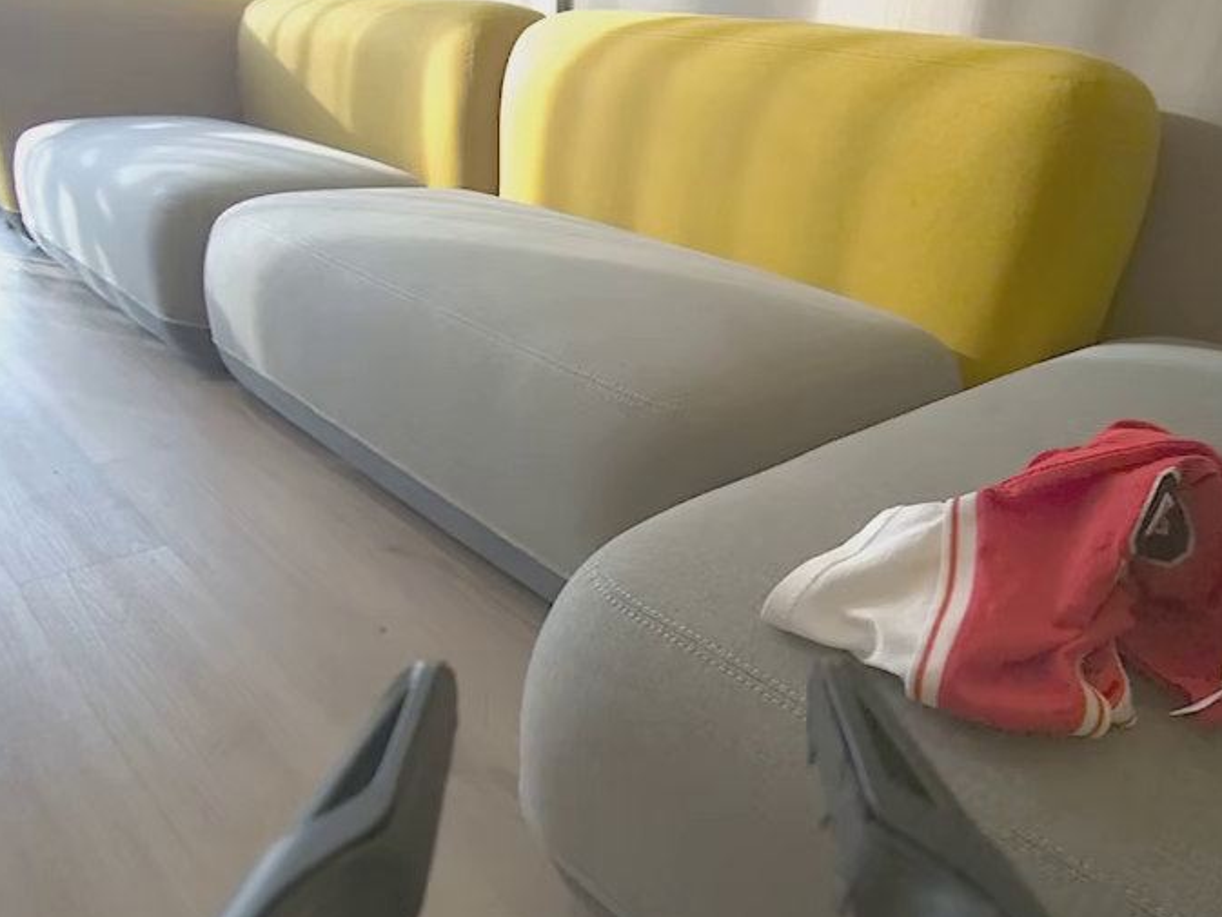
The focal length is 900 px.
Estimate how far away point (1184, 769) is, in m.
0.419
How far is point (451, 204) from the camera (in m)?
1.451
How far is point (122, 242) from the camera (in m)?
1.685
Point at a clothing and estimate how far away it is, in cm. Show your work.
Pixel: (1084, 572)
Opposite edges: (1008, 479), (1035, 730)
Size in the image = √((1035 - 1008)² + (730 - 479)²) = 252 px
True size ≈ 12.7 cm
Distance = focal length · true size / size in the image = 900 · 12.7 / 252 = 45.4 cm
